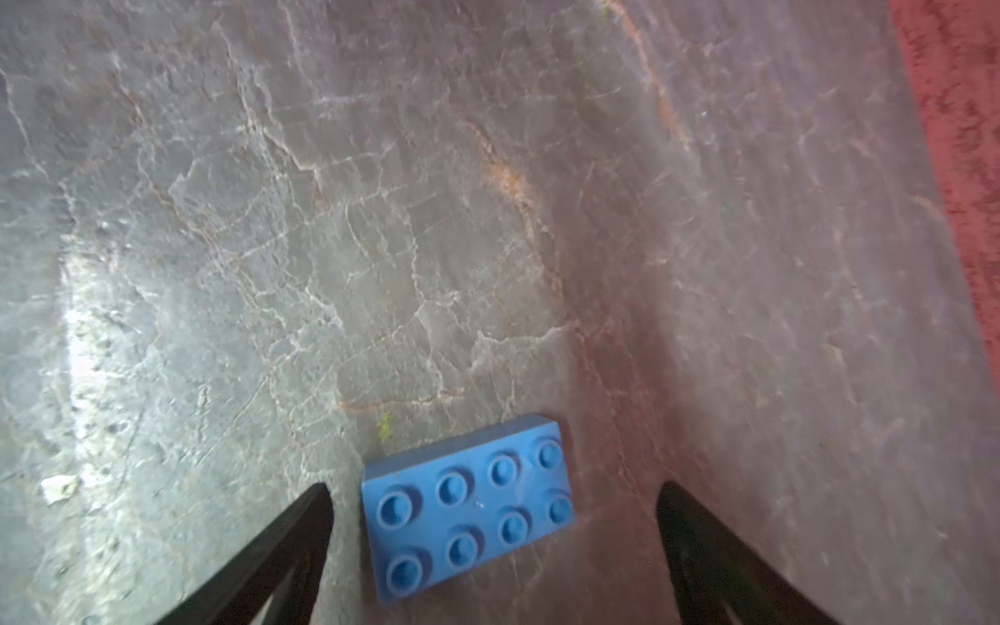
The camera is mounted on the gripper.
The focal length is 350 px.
fingertips → the studs-up blue brick seen at (x=460, y=500): 15 mm
